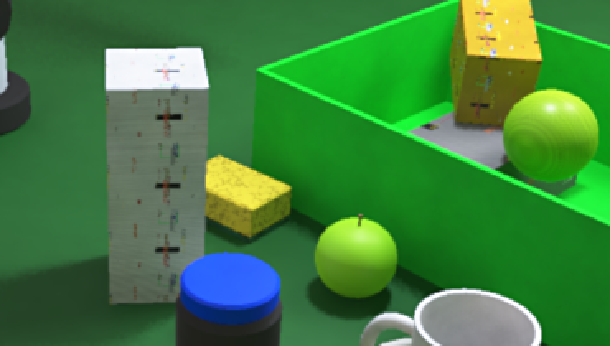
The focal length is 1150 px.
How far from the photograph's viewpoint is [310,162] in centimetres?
103.3

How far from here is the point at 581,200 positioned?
1.11 m

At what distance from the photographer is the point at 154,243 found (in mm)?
892

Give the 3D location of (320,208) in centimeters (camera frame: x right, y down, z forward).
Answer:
(1.4, 3.2, 104.3)

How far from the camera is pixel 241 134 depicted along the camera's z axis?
1.20 m

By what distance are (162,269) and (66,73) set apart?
47.3cm

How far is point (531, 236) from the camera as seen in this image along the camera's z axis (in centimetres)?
88.9

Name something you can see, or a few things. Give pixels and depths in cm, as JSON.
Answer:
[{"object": "box", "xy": [155, 170], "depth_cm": 86.2}, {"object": "sponge", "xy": [244, 200], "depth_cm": 100.4}]

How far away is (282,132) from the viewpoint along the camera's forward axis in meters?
1.05

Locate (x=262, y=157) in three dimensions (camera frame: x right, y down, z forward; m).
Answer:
(-0.039, -0.015, 1.077)

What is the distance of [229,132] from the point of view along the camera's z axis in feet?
3.93

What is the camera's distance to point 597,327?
2.865ft
